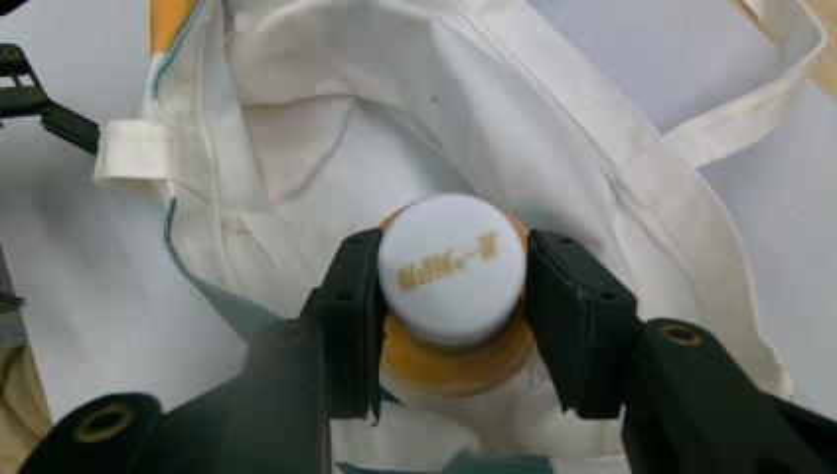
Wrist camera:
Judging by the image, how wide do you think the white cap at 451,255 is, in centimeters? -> Just about 3.0 centimeters.
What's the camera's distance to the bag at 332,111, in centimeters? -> Its depth is about 25.8 centimeters.
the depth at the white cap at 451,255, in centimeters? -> Depth: 8.9 centimeters.
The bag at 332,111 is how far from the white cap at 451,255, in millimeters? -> approx 195 millimeters
